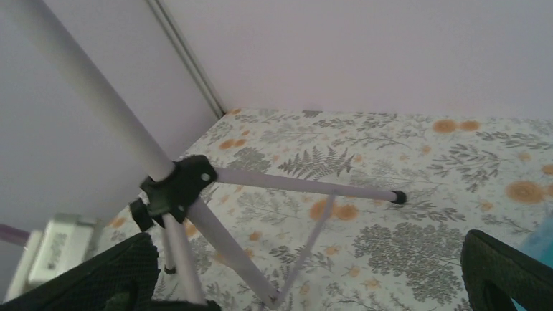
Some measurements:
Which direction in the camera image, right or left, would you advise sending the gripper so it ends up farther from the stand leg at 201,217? Right.
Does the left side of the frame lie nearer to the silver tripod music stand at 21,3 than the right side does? Yes.
